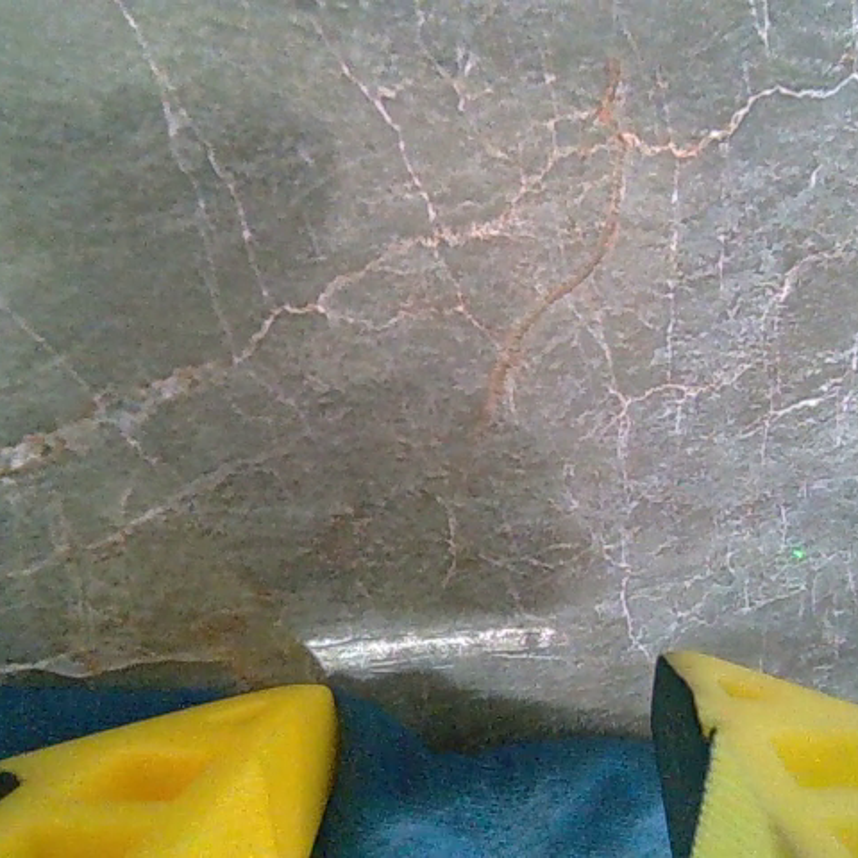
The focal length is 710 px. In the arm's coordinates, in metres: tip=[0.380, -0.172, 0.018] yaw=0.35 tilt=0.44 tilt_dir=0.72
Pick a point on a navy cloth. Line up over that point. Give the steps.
Navy cloth: pixel (569, 796)
Where the gripper would land: (465, 662)
Error right in the image ~ 0.012 m
Error up in the image ~ -0.020 m
Image right, in the arm's axes = (cos(yaw), sin(yaw)) = (cos(0.35), sin(0.35)) = (0.939, 0.343)
Image up, in the arm's axes = (-sin(yaw), cos(yaw)) = (-0.343, 0.939)
Move = error right * image right + error up * image up = 0.012 * (0.939, 0.343) + (-0.020) * (-0.343, 0.939) = (0.018, -0.015) m
New position = tip + move = (0.380, -0.172) + (0.018, -0.015) = (0.398, -0.187) m
Distance to move = sqrt(0.018**2 + (-0.015)**2) = 0.023 m
Lined up already (within 0.02 m)? 0.023 >= 0.02, so no
